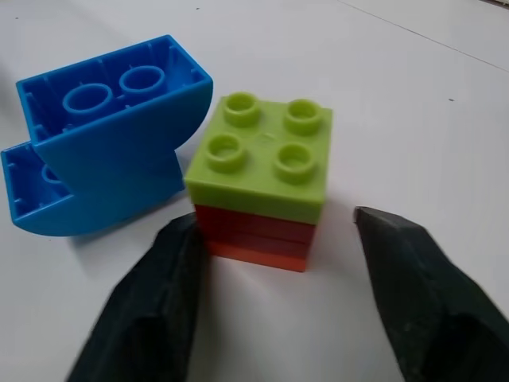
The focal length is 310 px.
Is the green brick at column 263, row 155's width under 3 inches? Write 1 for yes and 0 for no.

1

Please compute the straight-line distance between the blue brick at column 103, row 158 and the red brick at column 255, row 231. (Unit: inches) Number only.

1.8

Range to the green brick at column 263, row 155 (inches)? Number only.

3.0

